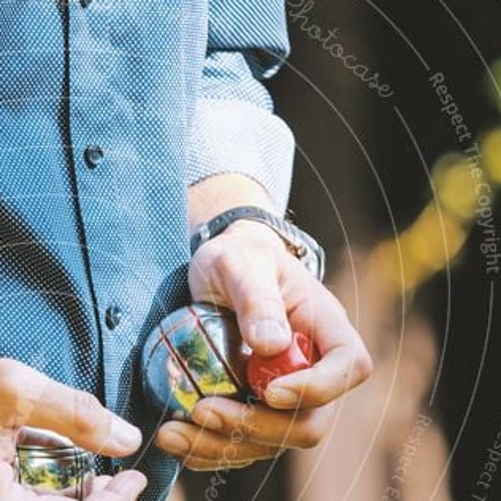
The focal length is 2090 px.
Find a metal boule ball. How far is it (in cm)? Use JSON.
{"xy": [194, 359], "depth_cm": 117.8}
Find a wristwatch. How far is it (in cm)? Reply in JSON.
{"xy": [276, 225], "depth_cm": 124.9}
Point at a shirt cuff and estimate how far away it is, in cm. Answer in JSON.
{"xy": [243, 146], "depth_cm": 129.6}
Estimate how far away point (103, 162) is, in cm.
118.6
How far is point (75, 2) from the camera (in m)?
1.17
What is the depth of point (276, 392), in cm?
117.2
